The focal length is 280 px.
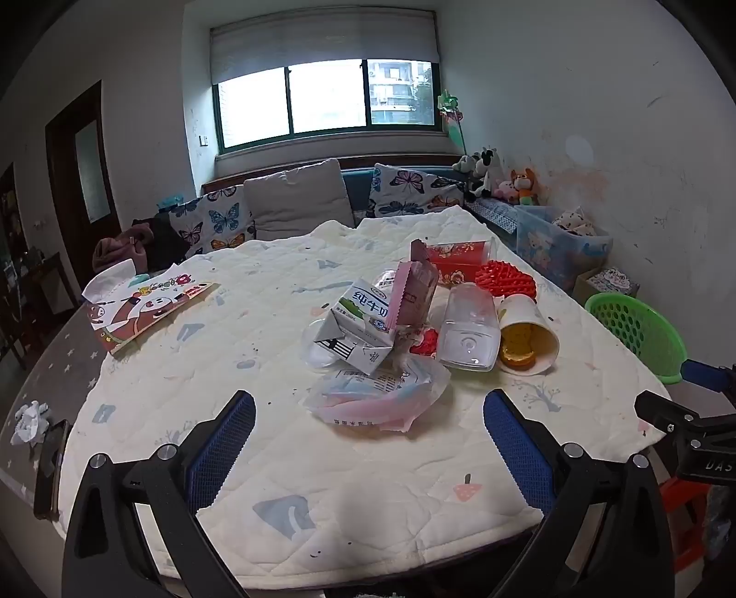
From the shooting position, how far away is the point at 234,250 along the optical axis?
643 mm

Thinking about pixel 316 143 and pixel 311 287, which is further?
pixel 316 143

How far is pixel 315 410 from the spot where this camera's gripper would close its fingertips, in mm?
118

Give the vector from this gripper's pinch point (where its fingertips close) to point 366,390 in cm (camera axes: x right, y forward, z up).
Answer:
(0.0, 8.5, -2.6)

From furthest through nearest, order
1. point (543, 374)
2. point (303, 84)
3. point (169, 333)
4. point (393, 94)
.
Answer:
point (393, 94), point (303, 84), point (169, 333), point (543, 374)

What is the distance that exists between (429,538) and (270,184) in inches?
69.17

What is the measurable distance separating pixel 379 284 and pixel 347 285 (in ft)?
0.23

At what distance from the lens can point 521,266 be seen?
0.49 meters

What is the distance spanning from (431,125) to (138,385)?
9.355 ft

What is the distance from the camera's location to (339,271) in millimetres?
505

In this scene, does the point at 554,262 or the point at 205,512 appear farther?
the point at 554,262

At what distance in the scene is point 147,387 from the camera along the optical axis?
11.07 inches

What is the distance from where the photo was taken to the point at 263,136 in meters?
2.07

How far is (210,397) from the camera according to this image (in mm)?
274

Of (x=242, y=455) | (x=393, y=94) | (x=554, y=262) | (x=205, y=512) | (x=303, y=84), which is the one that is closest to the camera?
(x=205, y=512)

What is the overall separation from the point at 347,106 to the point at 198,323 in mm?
2501

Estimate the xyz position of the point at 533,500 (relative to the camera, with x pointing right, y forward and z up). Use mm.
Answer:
(51, 61, -57)

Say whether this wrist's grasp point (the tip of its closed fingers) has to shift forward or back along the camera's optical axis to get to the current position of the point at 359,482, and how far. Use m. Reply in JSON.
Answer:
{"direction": "forward", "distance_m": 0.065}

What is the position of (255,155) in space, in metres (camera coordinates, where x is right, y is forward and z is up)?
(-0.952, 2.030, 1.354)

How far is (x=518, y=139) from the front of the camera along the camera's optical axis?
4.267 ft

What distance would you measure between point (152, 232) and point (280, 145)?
50.92 inches

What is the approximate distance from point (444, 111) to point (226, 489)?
2214 millimetres

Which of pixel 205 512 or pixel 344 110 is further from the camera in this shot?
pixel 344 110

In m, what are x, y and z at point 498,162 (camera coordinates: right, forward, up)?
(0.842, 1.487, 0.965)

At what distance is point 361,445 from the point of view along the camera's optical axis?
0.740ft

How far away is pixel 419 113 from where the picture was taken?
7.052ft

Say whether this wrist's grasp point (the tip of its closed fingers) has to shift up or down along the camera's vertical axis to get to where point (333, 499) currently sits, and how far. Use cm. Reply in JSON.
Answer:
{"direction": "down", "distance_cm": 10.8}
